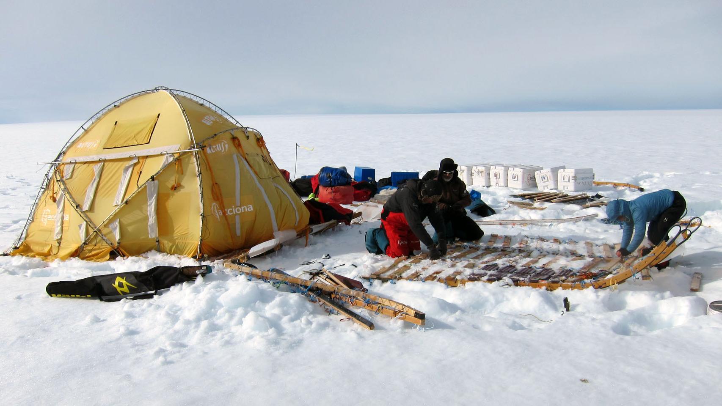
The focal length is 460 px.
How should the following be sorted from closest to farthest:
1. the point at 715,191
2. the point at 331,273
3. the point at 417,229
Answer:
the point at 331,273 → the point at 417,229 → the point at 715,191

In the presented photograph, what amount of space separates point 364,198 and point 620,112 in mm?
83378

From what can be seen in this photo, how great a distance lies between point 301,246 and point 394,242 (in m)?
1.50

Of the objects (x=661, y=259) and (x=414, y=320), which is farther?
(x=661, y=259)

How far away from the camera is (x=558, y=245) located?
582 centimetres

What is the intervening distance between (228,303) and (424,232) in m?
2.33

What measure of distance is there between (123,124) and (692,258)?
23.3 feet

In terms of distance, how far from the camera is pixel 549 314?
12.4 ft

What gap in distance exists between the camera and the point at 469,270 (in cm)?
489

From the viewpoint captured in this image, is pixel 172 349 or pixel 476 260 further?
pixel 476 260

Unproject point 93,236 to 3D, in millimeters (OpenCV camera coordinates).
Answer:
(-3265, 406, 5645)

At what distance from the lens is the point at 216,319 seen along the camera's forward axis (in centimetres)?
365

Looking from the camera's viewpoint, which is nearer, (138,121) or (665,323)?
(665,323)

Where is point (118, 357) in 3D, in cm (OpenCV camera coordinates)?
(-161, 103, 307)

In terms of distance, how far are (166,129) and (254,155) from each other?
1187 millimetres

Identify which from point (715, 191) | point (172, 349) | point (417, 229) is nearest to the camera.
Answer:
point (172, 349)

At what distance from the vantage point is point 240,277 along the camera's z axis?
14.9ft

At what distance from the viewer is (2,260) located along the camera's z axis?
18.3 feet

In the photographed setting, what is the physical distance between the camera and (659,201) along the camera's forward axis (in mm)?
4770

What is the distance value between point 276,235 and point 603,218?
5131 millimetres

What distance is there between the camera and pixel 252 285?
4.05 metres

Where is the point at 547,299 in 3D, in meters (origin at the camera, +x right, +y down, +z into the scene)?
(1.60, 0.83, 3.96)

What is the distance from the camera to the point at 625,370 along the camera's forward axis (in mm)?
2680
